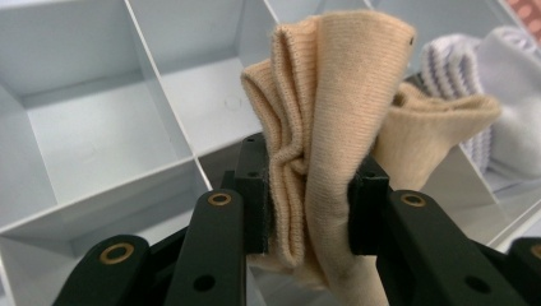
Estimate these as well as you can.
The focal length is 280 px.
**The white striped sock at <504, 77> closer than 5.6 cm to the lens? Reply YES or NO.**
NO

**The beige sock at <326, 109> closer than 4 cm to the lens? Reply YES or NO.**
NO

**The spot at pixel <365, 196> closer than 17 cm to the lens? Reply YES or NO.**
YES

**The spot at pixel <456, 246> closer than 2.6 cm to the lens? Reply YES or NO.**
NO

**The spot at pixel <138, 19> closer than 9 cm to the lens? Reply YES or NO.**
NO

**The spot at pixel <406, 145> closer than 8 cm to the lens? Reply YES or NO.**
NO

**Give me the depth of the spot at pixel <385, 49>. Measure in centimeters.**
6.2 cm

